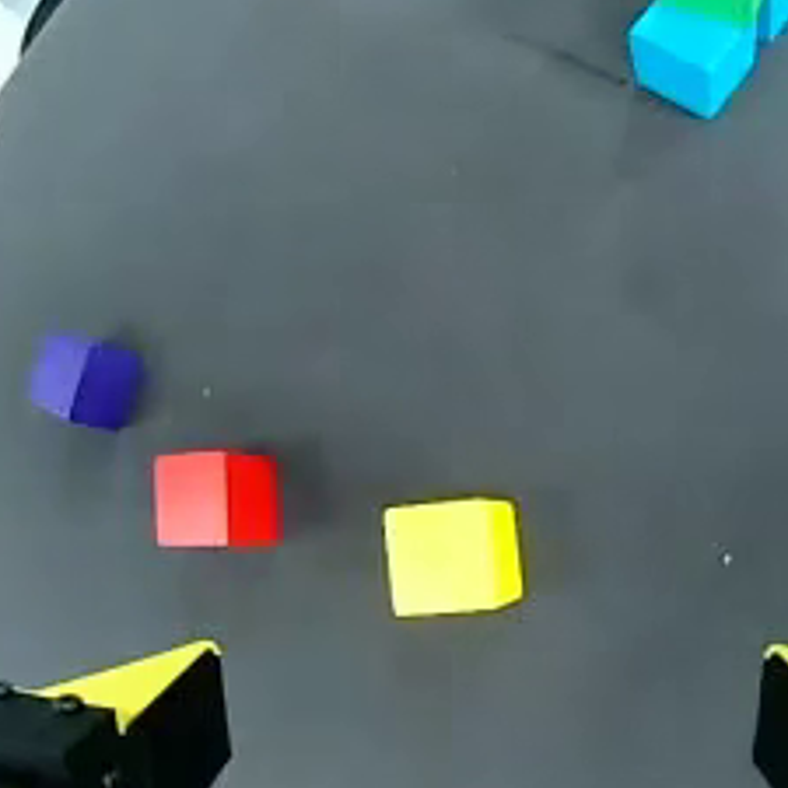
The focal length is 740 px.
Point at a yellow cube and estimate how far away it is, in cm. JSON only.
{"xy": [457, 548], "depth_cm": 19.3}
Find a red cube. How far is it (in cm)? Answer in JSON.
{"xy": [215, 495], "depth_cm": 21.8}
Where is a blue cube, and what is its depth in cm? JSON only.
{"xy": [688, 57], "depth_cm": 20.2}
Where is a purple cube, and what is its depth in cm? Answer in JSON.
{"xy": [82, 379], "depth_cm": 24.5}
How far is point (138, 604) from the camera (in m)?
0.253
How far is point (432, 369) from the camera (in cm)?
23.7
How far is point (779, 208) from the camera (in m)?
0.215
